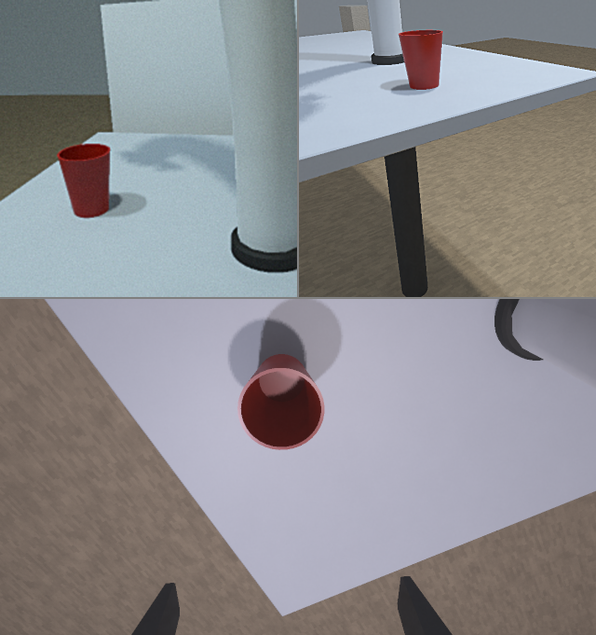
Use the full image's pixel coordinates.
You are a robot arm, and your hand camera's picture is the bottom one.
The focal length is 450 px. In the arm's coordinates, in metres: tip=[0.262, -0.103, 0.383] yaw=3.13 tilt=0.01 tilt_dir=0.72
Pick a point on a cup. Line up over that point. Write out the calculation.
Cup: at (281, 405)
Spot straight below the gripper: (286, 323)
Error right in the picture ~ -0.007 m
Error up in the picture ~ -0.083 m
Picture right, in the arm's axes = (cos(yaw), sin(yaw)) = (cos(3.13), sin(3.13)) = (-1.000, 0.012)
Picture up, in the arm's axes = (-sin(yaw), cos(yaw)) = (-0.012, -1.000)
Move = error right * picture right + error up * picture up = -0.007 * (-1.000, 0.012) + (-0.083) * (-0.012, -1.000) = (0.008, 0.083) m
New position = tip + move = (0.262, -0.103) + (0.008, 0.083) = (0.270, -0.020) m
Distance to move = sqrt(0.008**2 + 0.083**2) = 0.083 m
Lined up before moving (within 0.02 m)? 0.083 >= 0.02, so no
